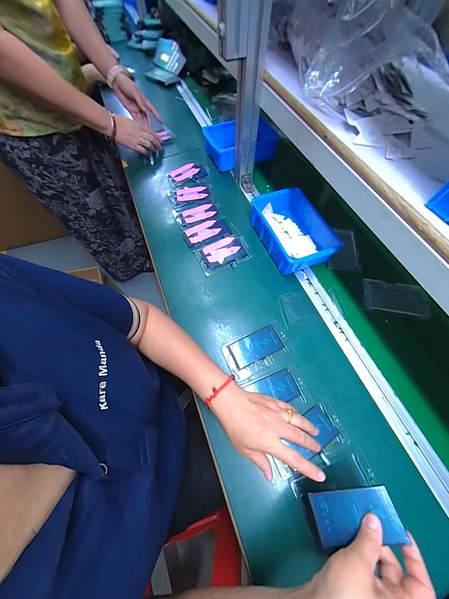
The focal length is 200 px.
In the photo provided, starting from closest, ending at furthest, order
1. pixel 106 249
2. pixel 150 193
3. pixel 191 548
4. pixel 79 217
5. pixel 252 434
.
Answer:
pixel 252 434
pixel 150 193
pixel 191 548
pixel 79 217
pixel 106 249

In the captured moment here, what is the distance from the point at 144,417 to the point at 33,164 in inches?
31.80

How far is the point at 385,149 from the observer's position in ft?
0.956

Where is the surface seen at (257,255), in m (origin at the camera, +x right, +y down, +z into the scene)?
(0.080, -0.108, 0.493)

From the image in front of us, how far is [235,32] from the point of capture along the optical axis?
0.342 m

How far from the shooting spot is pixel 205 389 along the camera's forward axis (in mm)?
303

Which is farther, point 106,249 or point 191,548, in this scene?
point 106,249

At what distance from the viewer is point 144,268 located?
125.3cm

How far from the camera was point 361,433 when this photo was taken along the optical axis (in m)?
0.348

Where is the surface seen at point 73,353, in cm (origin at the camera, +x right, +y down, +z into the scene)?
(-14.5, 5.2, 19.5)

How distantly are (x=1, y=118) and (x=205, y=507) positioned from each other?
1030 mm

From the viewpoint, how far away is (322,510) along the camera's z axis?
272 mm

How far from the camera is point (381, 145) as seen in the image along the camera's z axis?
29.4 cm

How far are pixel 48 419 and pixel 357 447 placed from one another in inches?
16.61

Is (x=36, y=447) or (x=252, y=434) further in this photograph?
(x=252, y=434)

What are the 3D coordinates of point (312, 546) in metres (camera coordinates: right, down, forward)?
(0.122, 0.342, 0.282)

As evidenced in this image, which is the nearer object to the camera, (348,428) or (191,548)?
(348,428)

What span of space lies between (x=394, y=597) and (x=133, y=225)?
121.6cm

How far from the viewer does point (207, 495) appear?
42.0cm

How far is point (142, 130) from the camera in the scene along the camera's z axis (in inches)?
23.35

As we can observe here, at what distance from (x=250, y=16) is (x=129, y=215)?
0.782 m

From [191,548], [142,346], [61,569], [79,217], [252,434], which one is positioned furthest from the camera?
[79,217]

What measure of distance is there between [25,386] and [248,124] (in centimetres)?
61.2
